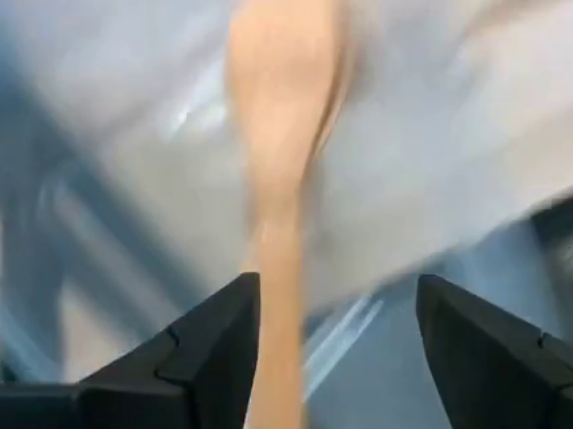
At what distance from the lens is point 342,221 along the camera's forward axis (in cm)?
29.5

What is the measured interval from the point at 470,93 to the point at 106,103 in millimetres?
224

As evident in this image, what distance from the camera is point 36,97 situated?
11.24 inches

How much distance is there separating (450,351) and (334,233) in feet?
0.71

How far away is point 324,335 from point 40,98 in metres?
0.26

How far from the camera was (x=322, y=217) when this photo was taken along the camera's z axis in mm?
295

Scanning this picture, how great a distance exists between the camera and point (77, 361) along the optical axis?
1.306 ft

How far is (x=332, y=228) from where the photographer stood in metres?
0.30

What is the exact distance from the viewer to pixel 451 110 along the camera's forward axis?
25.3 cm

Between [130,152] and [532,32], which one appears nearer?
[532,32]

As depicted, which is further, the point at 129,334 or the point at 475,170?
the point at 129,334

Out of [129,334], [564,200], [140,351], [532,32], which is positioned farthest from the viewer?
[129,334]

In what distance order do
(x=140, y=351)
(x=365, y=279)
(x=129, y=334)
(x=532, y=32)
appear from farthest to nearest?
(x=129, y=334)
(x=365, y=279)
(x=532, y=32)
(x=140, y=351)

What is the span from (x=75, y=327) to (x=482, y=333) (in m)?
0.39

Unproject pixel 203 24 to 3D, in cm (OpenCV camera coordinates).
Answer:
(-4.8, -10.9, 25.1)

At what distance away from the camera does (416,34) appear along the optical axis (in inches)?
9.33

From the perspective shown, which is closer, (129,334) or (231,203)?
(231,203)

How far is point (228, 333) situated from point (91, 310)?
0.34 meters

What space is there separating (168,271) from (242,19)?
0.631ft

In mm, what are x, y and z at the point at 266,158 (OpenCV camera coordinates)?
(-11, -30, 236)

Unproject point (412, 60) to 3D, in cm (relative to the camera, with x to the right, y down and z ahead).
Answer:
(7.1, -8.7, 24.3)

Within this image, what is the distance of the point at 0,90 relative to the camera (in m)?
0.28

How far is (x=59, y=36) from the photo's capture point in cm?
26.7
